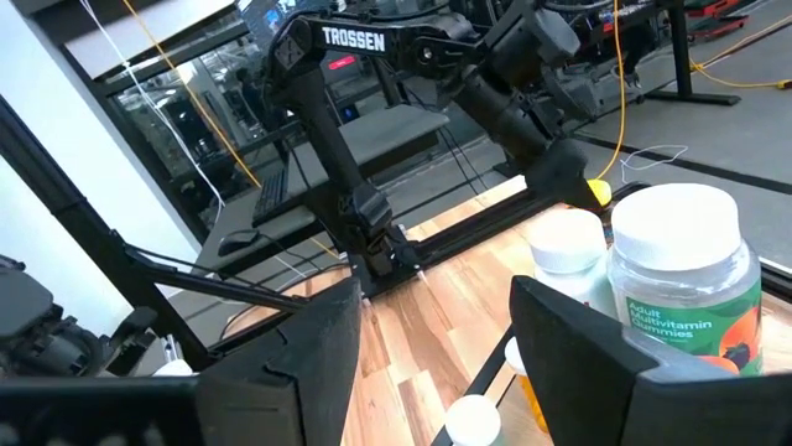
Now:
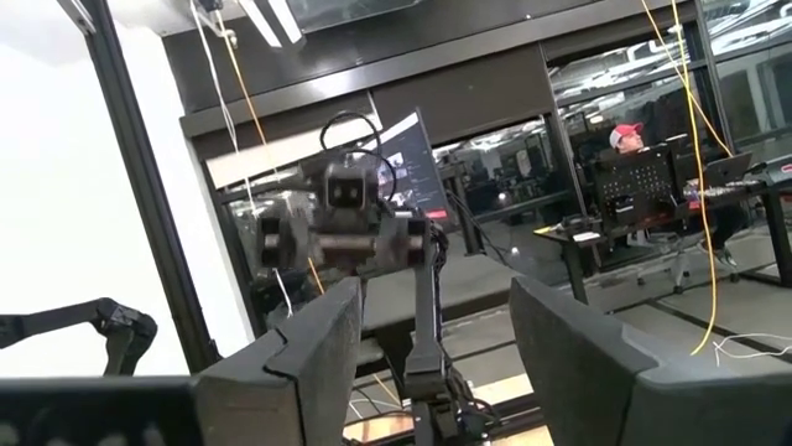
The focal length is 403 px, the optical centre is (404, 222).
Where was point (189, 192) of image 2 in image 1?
[59, 88]
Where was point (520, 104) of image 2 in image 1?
out of view
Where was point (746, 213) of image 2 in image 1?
[655, 33]
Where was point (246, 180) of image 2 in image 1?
[126, 64]
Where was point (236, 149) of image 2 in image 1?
[99, 25]
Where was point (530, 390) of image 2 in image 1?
[457, 220]
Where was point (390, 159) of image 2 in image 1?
[281, 3]
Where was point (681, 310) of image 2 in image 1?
[594, 136]
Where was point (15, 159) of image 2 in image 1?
out of view
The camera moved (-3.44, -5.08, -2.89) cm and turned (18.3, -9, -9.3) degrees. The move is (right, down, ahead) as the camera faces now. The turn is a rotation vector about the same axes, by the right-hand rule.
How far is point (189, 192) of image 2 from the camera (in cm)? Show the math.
Same point in image 1: (59, 88)
Lens distortion: small
With the camera's turn undone = (59, 88) rotated by (-18.3, 9, 9.3) degrees = (185, 188)
Shift in x = 185 - 189 = -4 px, too small to triangulate
Depth by eye ≈ 349.2 cm
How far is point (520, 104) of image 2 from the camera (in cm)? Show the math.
Same point in image 1: out of view, so can't triangulate
Depth by eye ≈ 353.2 cm
